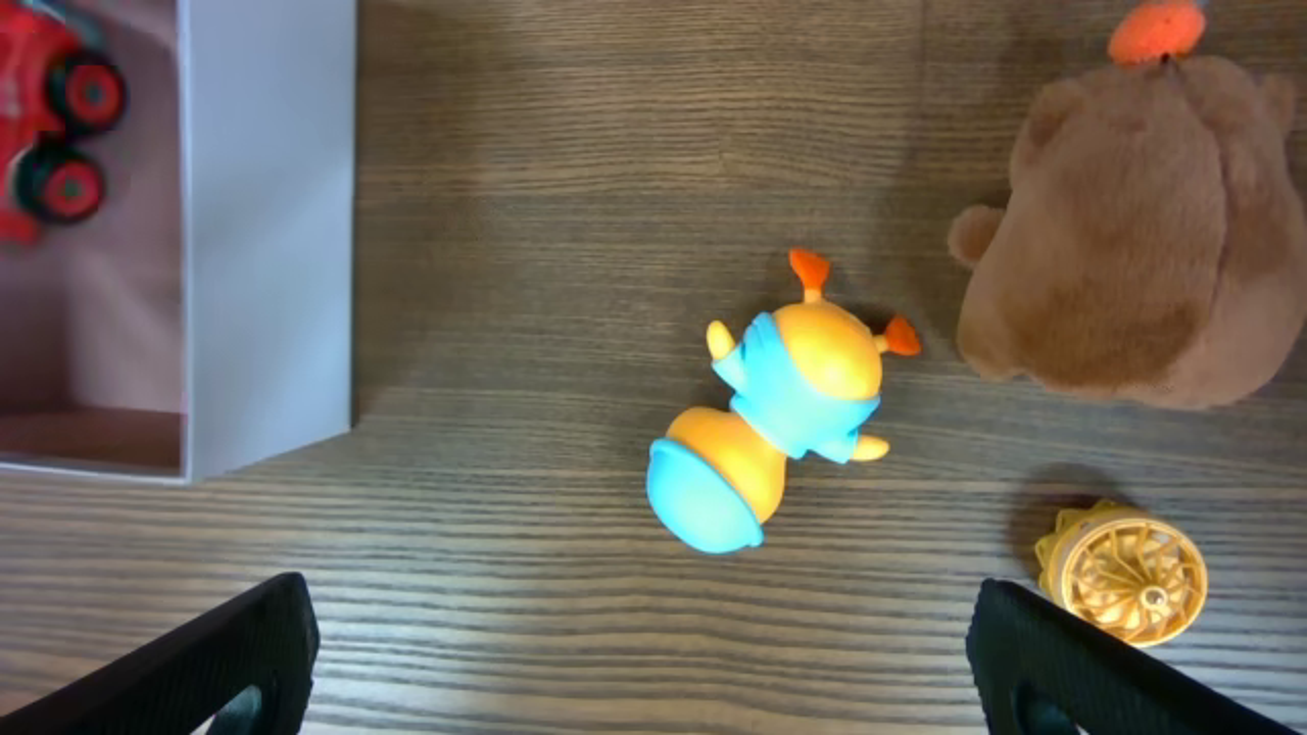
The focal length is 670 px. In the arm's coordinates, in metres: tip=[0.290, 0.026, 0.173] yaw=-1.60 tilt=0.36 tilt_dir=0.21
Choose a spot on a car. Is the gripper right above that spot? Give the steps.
Car: at (50, 123)
Where the gripper would land: (686, 426)
Error right in the image ≈ -0.265 m
Error up in the image ≈ 0.118 m
Image right, in the arm's axes = (cos(yaw), sin(yaw)) = (cos(-1.60), sin(-1.60)) = (-0.029, -1.000)
Image up, in the arm's axes = (-sin(yaw), cos(yaw)) = (1.000, -0.029)
Move = error right × image right + error up × image up = -0.265 × (-0.029, -1.000) + 0.118 × (1.000, -0.029) = (0.126, 0.262) m
Target = tip + move = (0.290, 0.026) + (0.126, 0.262) = (0.416, 0.288) m
Length of the move = √(0.126² + 0.262²) = 0.291 m
Lined up (within 0.02 m)? 0.291 ≥ 0.02, so no
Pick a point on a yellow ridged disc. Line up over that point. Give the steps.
Yellow ridged disc: at (1122, 576)
Where the gripper would land: (686, 426)
Error right in the image ≈ 0.161 m
Error up in the image ≈ -0.054 m
Image right, in the arm's axes = (cos(yaw), sin(yaw)) = (cos(-1.60), sin(-1.60)) = (-0.029, -1.000)
Image up, in the arm's axes = (-sin(yaw), cos(yaw)) = (1.000, -0.029)
Move = error right × image right + error up × image up = 0.161 × (-0.029, -1.000) + (-0.054) × (1.000, -0.029) = (-0.059, -0.159) m
Target = tip + move = (0.290, 0.026) + (-0.059, -0.159) = (0.231, -0.133) m
Length of the move = √((-0.059)² + (-0.159)²) = 0.170 m
Lined up before the move (within 0.02 m)? 0.170 ≥ 0.02, so no
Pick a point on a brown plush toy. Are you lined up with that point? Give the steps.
Brown plush toy: at (1144, 225)
Where the gripper would land: (686, 426)
Error right in the image ≈ 0.126 m
Error up in the image ≈ 0.067 m
Image right, in the arm's axes = (cos(yaw), sin(yaw)) = (cos(-1.60), sin(-1.60)) = (-0.029, -1.000)
Image up, in the arm's axes = (-sin(yaw), cos(yaw)) = (1.000, -0.029)
Move = error right × image right + error up × image up = 0.126 × (-0.029, -1.000) + 0.067 × (1.000, -0.029) = (0.063, -0.128) m
Target = tip + move = (0.290, 0.026) + (0.063, -0.128) = (0.353, -0.102) m
Length of the move = √(0.063² + (-0.128)²) = 0.143 m
Lined up (within 0.02 m)? 0.143 ≥ 0.02, so no
